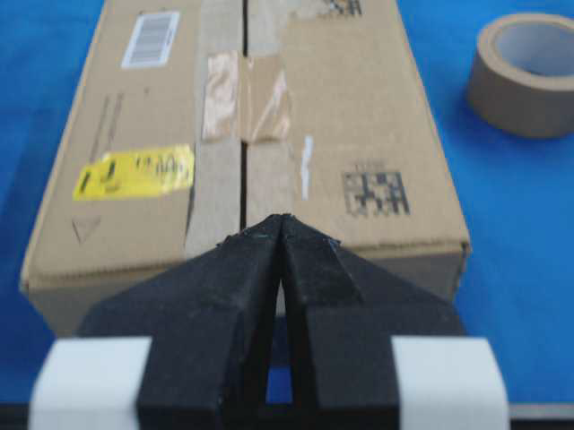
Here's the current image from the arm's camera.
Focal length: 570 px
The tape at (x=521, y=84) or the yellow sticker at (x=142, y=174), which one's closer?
yellow sticker

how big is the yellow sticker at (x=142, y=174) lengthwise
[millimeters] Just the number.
62

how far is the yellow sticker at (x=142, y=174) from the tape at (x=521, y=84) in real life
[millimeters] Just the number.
283

